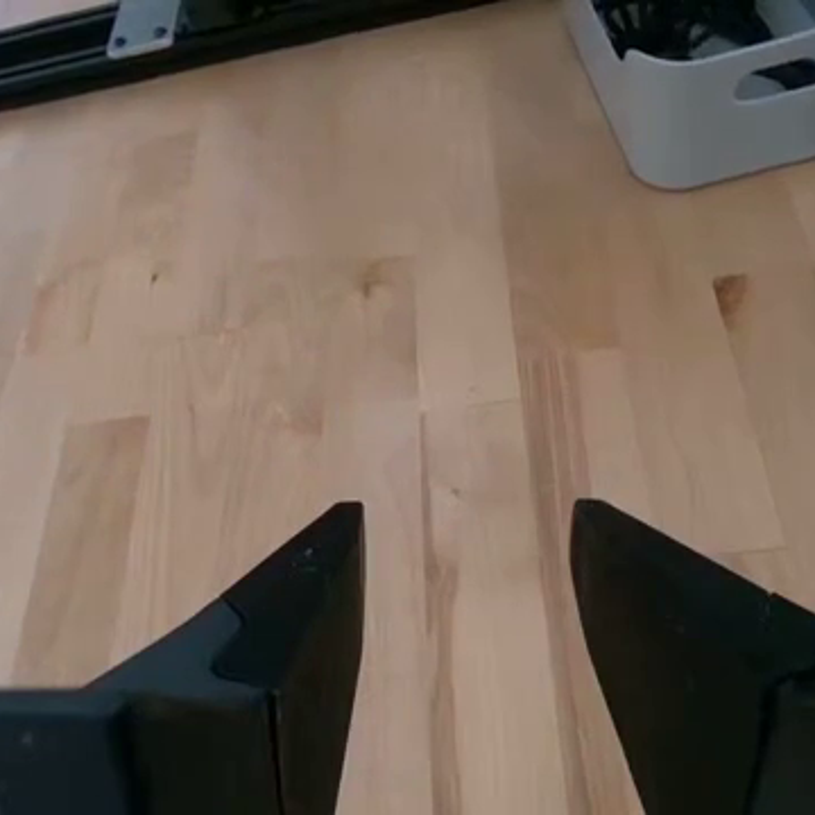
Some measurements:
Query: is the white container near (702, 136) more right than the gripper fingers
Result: Yes.
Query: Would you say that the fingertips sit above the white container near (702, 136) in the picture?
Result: No.
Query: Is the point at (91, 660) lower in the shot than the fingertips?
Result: Yes.
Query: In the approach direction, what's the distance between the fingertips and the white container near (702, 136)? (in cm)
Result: Approx. 26.7 centimetres.
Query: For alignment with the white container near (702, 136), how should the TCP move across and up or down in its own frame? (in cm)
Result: 13.0 centimetres right, 6.1 centimetres up.
